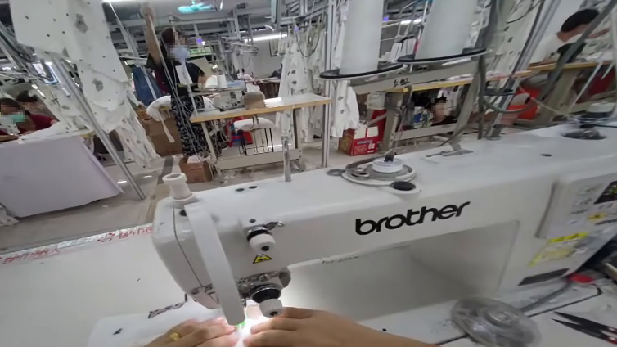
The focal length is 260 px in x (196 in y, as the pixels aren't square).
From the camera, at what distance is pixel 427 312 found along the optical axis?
28.6 centimetres

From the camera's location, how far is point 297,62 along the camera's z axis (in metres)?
2.637

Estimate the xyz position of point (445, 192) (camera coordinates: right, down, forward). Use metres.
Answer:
(0.095, 0.020, 0.204)

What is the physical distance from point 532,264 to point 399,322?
6.42 inches

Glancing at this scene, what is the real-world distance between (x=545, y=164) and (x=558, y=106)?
15.653 feet

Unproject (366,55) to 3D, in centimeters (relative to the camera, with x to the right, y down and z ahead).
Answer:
(7.5, -21.5, 43.9)

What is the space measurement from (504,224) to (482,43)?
16.23 inches

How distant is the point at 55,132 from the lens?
1.945 m

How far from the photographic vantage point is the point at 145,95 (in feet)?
19.222

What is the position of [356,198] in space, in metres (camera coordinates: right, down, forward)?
(0.033, 0.025, 0.191)

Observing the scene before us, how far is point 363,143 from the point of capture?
2.991m

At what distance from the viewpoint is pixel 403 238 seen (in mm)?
208

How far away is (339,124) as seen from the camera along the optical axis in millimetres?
2728

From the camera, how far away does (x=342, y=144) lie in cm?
309.5

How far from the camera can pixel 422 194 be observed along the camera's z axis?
199 mm
